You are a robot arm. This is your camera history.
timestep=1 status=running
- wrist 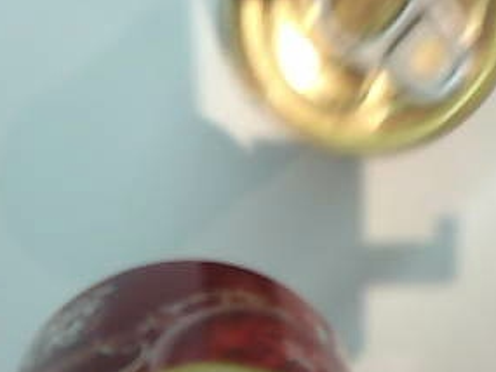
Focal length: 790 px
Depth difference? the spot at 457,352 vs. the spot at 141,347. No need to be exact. 14cm
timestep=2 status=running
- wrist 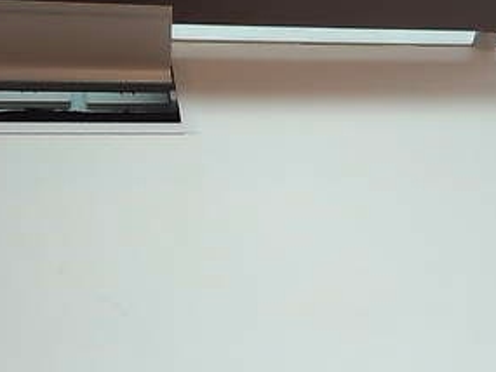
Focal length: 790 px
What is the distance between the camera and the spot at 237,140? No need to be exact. 61cm
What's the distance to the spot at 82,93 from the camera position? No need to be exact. 65cm
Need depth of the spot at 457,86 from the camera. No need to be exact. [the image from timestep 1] 15cm
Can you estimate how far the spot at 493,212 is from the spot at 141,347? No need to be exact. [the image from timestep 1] 16cm
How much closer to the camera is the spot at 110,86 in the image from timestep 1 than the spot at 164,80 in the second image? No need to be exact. 46cm
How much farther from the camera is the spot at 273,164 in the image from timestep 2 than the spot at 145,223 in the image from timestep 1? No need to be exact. 37cm
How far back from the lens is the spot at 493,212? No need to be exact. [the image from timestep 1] 22cm
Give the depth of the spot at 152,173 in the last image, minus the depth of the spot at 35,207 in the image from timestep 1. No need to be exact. 35cm
